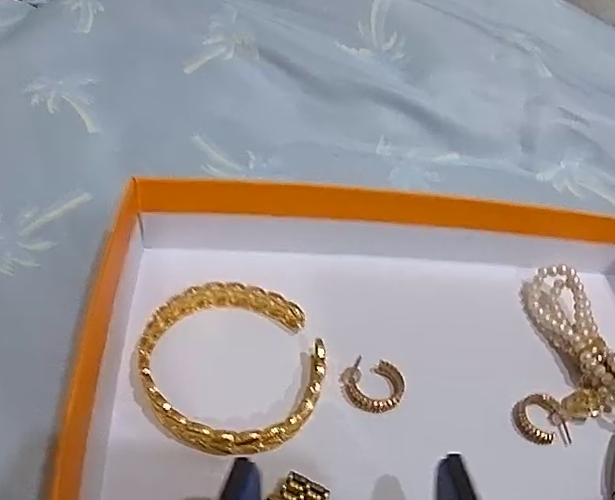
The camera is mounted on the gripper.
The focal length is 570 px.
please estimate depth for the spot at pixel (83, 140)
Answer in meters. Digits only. 0.240
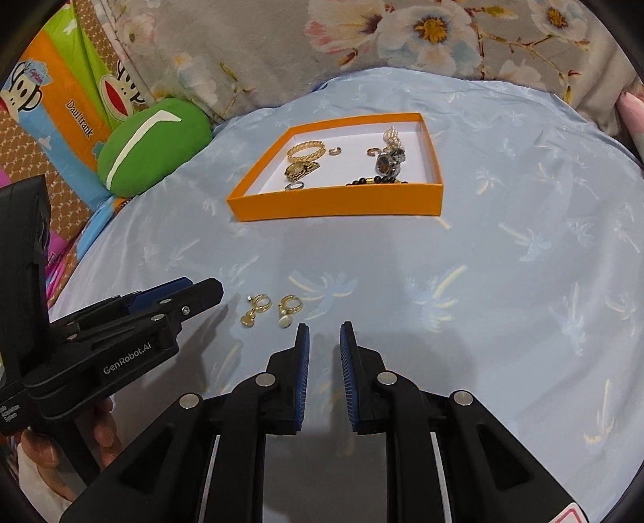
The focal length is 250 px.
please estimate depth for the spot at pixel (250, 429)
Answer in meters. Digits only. 0.056
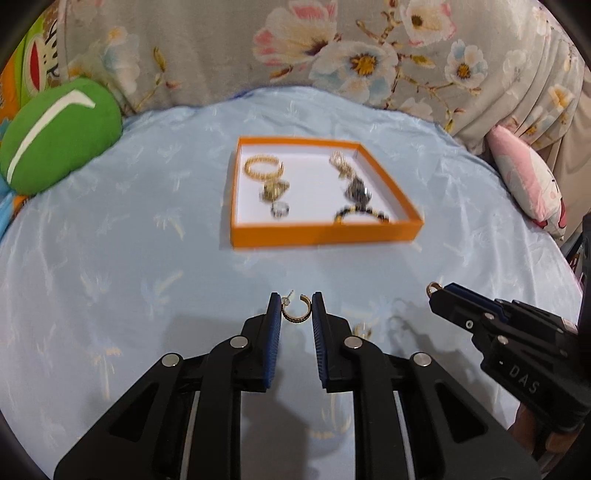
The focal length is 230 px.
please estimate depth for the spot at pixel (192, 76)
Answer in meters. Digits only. 0.380
